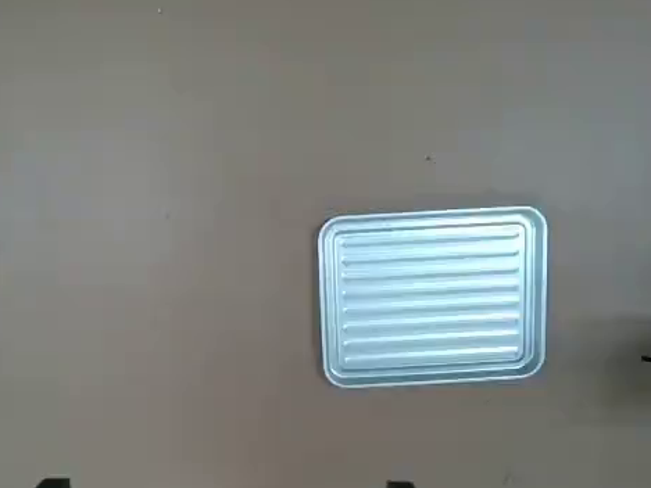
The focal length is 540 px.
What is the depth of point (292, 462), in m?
0.656
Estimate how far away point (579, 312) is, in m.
0.625
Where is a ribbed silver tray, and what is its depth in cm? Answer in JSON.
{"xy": [432, 297], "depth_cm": 62.2}
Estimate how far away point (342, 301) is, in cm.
62.3
